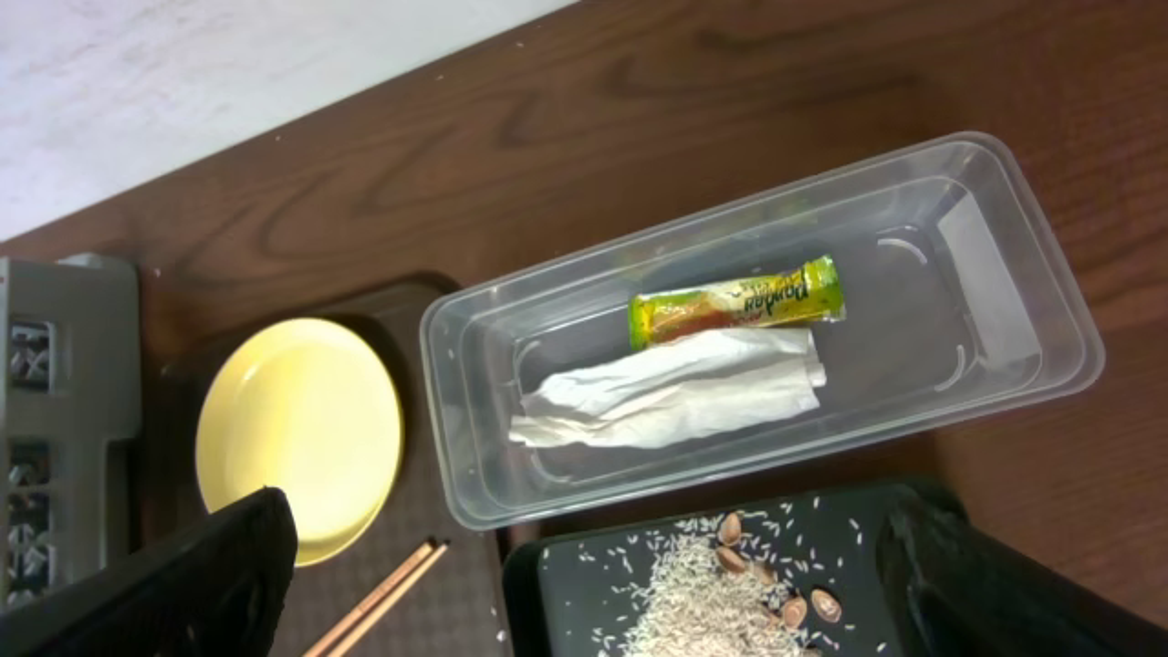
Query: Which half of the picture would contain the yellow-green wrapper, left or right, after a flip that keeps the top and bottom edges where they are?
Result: left
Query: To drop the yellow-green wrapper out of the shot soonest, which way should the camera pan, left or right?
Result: left
